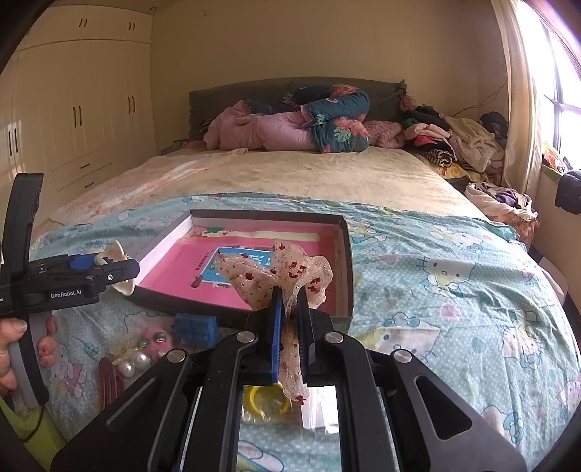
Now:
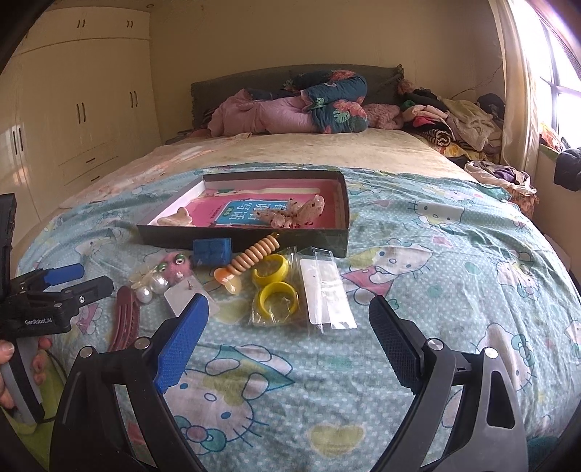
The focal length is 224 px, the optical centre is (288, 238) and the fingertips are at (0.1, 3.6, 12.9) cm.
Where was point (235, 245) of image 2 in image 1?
[221, 321]
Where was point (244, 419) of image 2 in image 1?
out of view
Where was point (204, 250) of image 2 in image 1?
[187, 329]
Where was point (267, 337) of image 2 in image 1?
[257, 433]
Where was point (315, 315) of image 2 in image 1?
[309, 420]
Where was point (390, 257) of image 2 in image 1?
[395, 343]
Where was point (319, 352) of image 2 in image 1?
[311, 452]
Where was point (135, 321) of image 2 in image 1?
[121, 395]
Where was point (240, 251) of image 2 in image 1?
[227, 325]
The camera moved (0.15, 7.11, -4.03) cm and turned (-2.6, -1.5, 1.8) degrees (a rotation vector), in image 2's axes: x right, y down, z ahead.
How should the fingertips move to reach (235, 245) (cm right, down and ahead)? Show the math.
Match in image 1: (221, 321)
Lens distortion: too large to triangulate
Estimated depth ~ 26.1 cm
Right of the camera ~ -6.3 cm
Down from the camera ~ 0.9 cm
From the fingertips = (right, down, depth) - fingertips = (-6.3, 0.9, 26.1) - (0.1, 3.6, 12.9) = (-6.4, -2.7, 13.2) cm
Would the fingertips close on that exact spot? no
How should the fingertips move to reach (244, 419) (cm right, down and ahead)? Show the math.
Match in image 1: out of view, so can't triangulate
Estimated depth ~ 11.8 cm
Right of the camera ~ -3.1 cm
Down from the camera ~ 13.0 cm
From the fingertips = (right, down, depth) - fingertips = (-3.1, 13.0, 11.8) - (0.1, 3.6, 12.9) = (-3.2, 9.4, -1.1) cm
Would the fingertips close on that exact spot? no
